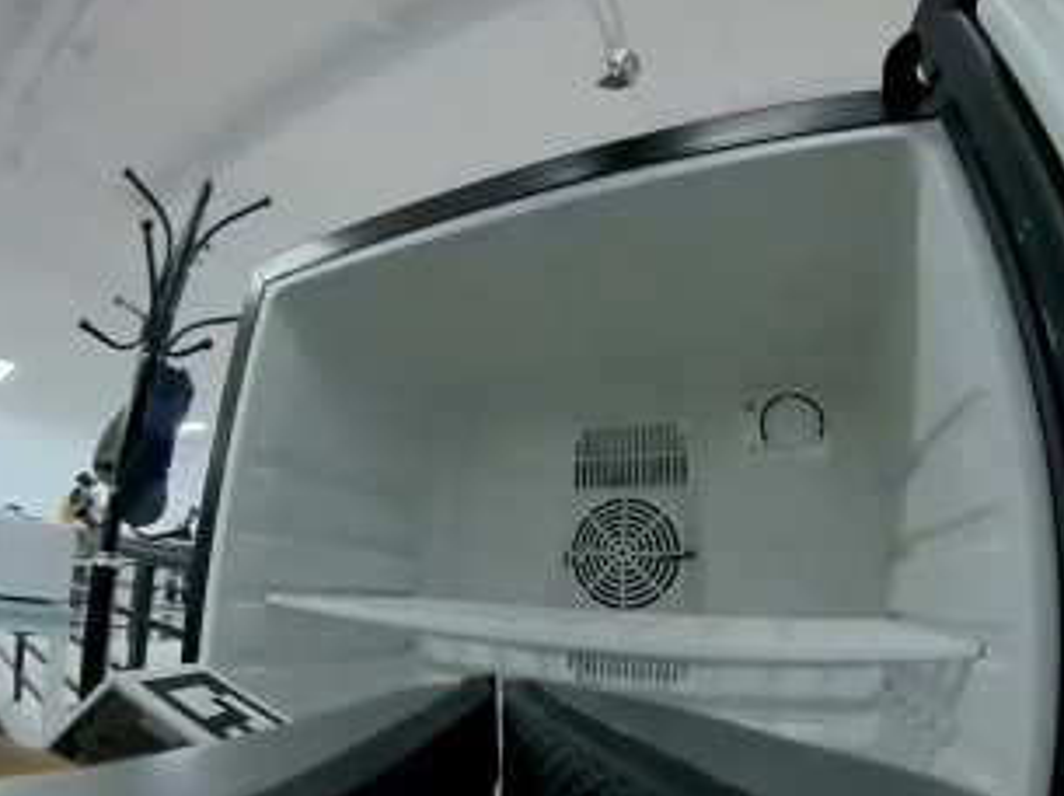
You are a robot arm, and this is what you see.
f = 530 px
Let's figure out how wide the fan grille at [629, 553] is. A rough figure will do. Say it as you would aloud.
Eighty-six millimetres.
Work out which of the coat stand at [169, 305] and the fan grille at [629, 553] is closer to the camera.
The fan grille.
